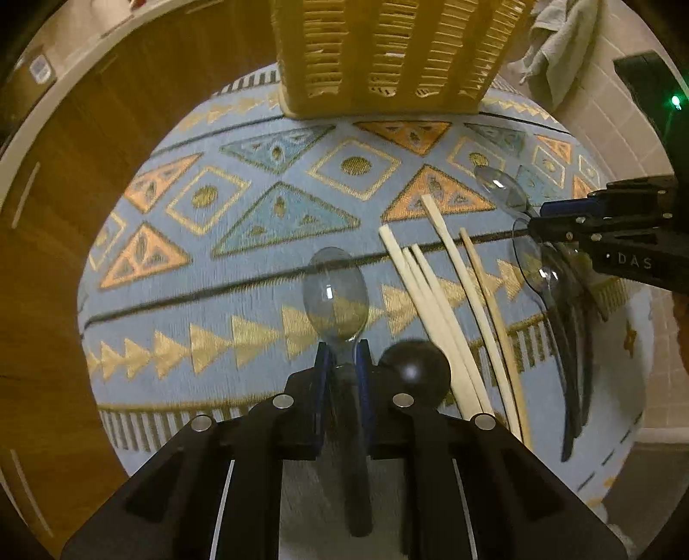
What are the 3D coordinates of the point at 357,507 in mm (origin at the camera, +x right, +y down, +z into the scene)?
(7, 122, 108)

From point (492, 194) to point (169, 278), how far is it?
227 mm

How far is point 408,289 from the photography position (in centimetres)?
14.1

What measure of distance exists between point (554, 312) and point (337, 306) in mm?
154

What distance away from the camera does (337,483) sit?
0.112 meters

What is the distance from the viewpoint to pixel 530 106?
8.64 inches

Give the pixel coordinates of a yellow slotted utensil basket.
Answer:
[383, 56]

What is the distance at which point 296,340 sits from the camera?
0.131 m

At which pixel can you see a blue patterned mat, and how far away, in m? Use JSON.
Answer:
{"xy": [215, 267], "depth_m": 0.139}

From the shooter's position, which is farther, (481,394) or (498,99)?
(498,99)

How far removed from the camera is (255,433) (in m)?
0.063

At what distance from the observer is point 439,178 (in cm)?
16.5

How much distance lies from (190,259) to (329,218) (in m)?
0.088

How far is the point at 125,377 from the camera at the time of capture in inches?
4.59

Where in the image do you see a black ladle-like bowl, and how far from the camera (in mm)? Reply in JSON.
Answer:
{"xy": [416, 371], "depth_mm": 121}

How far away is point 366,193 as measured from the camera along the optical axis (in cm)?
15.7

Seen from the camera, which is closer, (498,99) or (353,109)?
(353,109)

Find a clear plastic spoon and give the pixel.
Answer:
[336,293]

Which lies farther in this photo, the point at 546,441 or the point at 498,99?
the point at 498,99

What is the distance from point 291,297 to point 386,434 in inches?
3.47

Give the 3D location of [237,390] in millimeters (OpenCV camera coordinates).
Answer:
(-56, 55, 122)
